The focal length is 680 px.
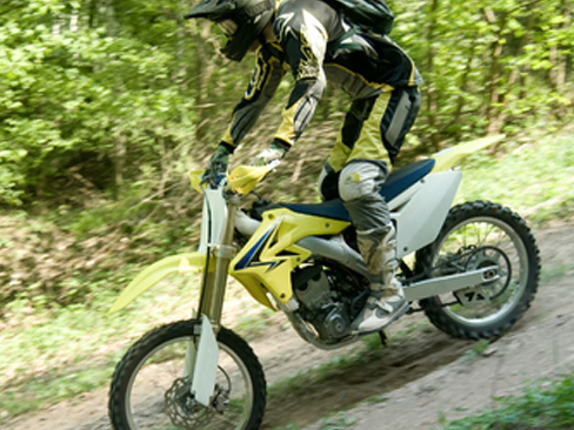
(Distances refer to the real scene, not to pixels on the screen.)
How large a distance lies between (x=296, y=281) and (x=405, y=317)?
1.60m

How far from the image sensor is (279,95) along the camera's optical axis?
9.39 m

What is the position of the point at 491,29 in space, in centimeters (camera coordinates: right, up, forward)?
(256, 233, 853)

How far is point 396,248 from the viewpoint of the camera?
13.4 feet

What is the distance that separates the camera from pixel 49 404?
18.4 ft

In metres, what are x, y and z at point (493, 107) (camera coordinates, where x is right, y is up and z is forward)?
(2.84, 1.48, 9.31)

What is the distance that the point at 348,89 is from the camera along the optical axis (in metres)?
4.11

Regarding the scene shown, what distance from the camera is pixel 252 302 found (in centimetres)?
666

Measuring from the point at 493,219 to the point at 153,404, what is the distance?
2433 millimetres

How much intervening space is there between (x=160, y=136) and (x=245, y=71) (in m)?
1.52

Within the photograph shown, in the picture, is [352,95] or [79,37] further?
[79,37]

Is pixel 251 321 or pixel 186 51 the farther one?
pixel 186 51

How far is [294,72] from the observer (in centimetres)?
360

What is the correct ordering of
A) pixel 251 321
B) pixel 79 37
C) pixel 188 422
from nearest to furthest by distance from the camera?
pixel 188 422 < pixel 251 321 < pixel 79 37

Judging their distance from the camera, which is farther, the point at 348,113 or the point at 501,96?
the point at 501,96

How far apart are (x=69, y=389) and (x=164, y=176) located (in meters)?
4.21

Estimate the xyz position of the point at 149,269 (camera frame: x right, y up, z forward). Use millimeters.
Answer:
(-730, -291, 3602)

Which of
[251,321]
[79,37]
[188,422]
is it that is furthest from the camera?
[79,37]

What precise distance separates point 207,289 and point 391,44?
1.78m

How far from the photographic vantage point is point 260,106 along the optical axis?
4.19 meters

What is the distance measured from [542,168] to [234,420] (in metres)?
5.29

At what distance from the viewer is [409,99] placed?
4051 millimetres

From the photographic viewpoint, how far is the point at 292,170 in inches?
377
